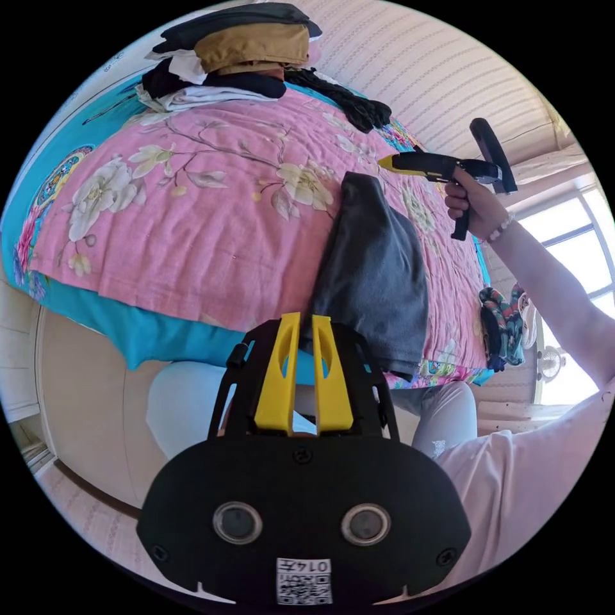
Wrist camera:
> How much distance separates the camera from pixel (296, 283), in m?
~0.227 m
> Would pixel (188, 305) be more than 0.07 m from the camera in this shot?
Yes
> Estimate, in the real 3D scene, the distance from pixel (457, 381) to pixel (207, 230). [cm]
~87.2 cm
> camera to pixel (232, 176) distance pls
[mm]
~200 mm
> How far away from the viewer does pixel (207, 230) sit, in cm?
~18.1 cm
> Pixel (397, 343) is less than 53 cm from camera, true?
Yes
